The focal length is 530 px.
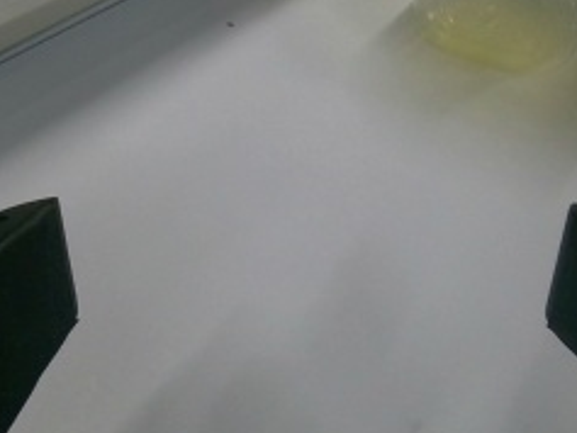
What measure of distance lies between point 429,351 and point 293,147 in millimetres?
85

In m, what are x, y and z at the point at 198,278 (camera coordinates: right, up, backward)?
(-0.027, -0.019, -0.156)

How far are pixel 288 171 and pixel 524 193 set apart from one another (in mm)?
85

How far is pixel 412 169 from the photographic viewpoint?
0.192 metres

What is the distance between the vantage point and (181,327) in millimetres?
146

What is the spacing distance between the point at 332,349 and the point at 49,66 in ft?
0.500

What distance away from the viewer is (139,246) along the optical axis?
160mm

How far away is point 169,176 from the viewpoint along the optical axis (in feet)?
0.584

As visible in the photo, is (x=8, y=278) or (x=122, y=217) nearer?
(x=8, y=278)

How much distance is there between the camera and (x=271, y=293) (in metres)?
0.156

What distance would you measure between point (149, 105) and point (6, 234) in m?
0.124

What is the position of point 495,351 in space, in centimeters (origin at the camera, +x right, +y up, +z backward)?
(6.0, -3.9, -15.2)

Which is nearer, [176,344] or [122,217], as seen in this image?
[176,344]

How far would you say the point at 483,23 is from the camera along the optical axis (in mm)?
249

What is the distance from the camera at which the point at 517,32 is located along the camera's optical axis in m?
0.247

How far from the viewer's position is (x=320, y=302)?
0.156 m

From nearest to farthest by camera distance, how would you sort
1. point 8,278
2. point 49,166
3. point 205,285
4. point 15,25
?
point 8,278 → point 205,285 → point 49,166 → point 15,25
